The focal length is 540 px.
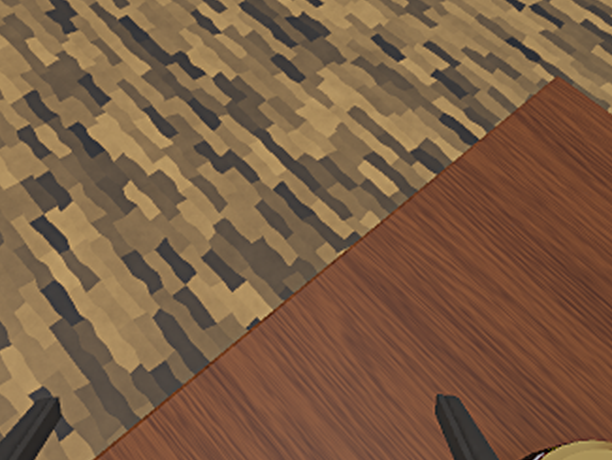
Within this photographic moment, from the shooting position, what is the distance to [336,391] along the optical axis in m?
0.267

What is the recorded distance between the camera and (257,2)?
4.357 feet

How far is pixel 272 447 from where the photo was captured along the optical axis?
0.825ft

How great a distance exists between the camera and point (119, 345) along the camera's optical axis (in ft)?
2.978

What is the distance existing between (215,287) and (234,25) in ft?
2.168

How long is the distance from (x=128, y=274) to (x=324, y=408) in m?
0.780

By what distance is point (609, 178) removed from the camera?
0.344m

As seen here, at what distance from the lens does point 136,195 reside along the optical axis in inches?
41.28

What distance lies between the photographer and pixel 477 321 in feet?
0.954

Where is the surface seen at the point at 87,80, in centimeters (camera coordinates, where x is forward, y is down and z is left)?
(117.2, -32.4, 47.3)

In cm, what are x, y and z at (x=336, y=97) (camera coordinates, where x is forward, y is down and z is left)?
(120.8, -29.1, -6.5)

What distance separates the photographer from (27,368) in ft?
2.875

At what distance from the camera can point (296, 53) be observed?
4.133 feet

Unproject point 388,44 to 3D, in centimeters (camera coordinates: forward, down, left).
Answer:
(129.8, -43.4, -19.3)
